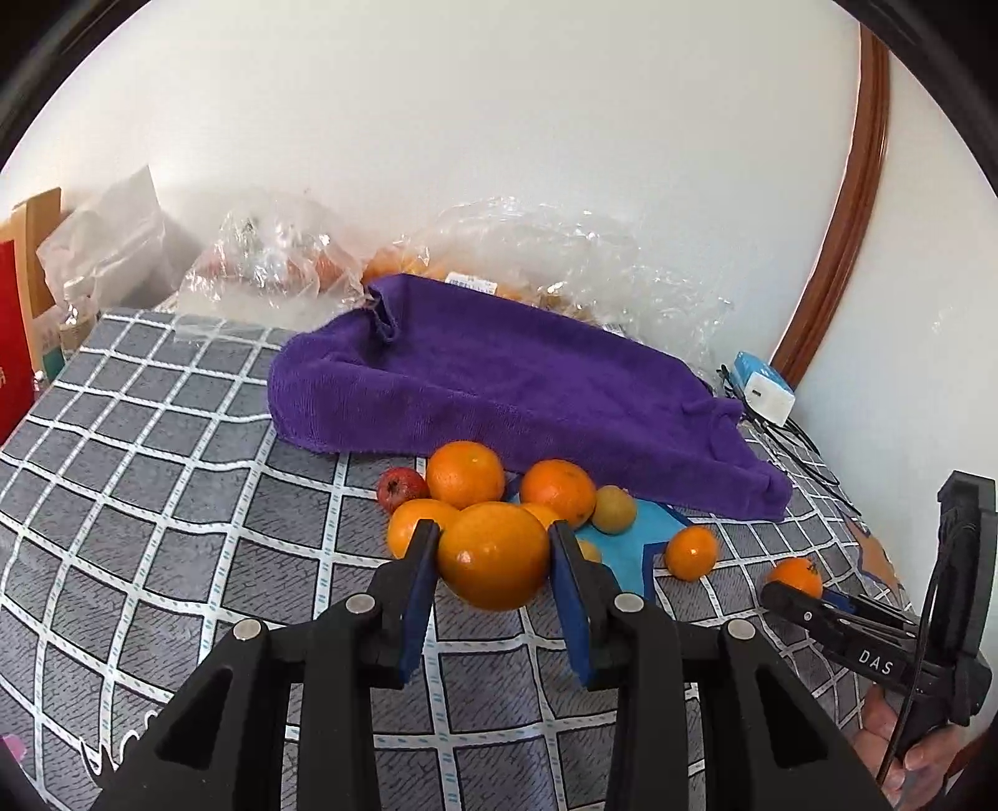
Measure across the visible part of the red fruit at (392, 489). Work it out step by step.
Physical size ~ 2.3 cm
Opposite edges: (376, 496), (422, 477)
Size in pixels = sqrt((422 - 376)**2 + (496 - 477)**2) = 50 px
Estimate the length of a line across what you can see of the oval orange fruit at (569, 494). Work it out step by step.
Physical size ~ 3.9 cm
Opposite edges: (527, 472), (594, 507)
Size in pixels = sqrt((594 - 527)**2 + (507 - 472)**2) = 76 px
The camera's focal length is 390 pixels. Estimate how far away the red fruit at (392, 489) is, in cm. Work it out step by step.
Depth = focal length * physical size / size in pixels = 390 * 2.3 / 50 = 17.9 cm
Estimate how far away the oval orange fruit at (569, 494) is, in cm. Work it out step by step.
Depth = focal length * physical size / size in pixels = 390 * 3.9 / 76 = 20.0 cm
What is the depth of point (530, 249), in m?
0.436
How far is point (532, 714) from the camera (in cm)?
11.3
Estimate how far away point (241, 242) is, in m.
0.263
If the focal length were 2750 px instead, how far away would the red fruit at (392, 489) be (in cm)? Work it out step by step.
Depth = focal length * physical size / size in pixels = 2750 * 2.3 / 50 = 126.5 cm
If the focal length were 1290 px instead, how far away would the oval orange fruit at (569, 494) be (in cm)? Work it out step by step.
Depth = focal length * physical size / size in pixels = 1290 * 3.9 / 76 = 66.2 cm
